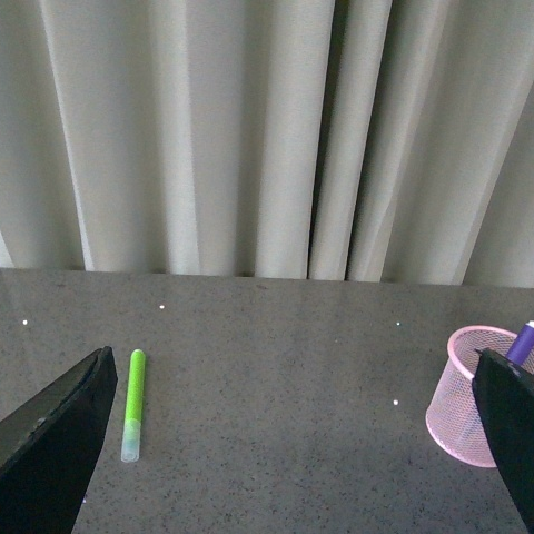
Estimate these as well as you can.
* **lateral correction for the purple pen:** right
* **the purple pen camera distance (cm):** 38.7
